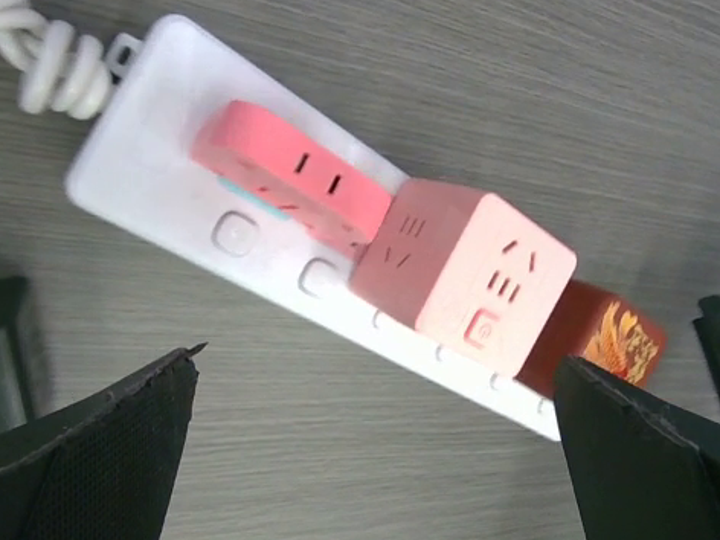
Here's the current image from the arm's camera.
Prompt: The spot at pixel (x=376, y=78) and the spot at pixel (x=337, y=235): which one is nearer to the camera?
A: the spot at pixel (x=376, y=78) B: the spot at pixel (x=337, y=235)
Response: B

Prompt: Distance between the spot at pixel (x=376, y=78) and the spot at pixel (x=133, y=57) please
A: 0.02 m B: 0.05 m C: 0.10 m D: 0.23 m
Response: C

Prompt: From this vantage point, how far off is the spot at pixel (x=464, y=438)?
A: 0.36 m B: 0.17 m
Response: A

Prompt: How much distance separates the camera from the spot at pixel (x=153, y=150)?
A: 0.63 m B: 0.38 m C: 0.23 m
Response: C

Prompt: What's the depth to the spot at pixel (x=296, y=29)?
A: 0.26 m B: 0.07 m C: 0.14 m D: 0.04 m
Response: A

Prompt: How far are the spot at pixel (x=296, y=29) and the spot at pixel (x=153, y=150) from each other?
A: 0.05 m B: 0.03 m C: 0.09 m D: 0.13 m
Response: C

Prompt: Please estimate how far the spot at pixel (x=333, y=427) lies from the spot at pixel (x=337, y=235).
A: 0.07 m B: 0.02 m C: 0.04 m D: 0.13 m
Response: D

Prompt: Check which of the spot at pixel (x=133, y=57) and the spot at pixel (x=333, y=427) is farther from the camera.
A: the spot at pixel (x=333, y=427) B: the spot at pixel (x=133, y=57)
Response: A

